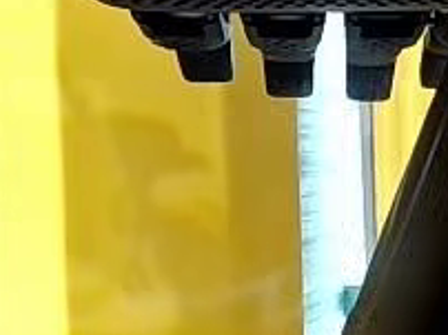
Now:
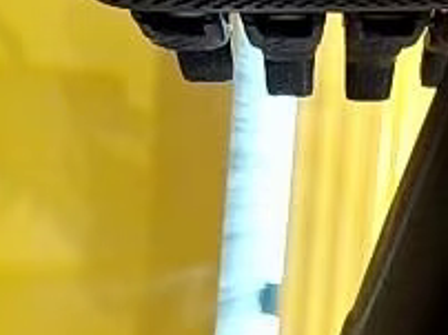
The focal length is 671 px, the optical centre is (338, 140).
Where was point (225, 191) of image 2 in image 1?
[298, 199]
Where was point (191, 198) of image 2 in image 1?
[269, 199]
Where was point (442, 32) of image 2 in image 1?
on the gripper
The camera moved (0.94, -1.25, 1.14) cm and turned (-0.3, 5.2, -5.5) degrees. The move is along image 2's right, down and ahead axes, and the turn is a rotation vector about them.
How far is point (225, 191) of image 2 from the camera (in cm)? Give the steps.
In image 1: (298, 199)
Lens distortion: small
With the camera's turn undone = (298, 199) rotated by (0.3, -5.2, 5.5) degrees = (231, 189)
Parallax in x = 231 - 225 = 6 px, too small to triangulate
Estimated depth: about 83.8 cm
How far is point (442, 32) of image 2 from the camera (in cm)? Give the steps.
In image 1: it moves with the camera, so can't triangulate
Estimated depth: about 13.8 cm
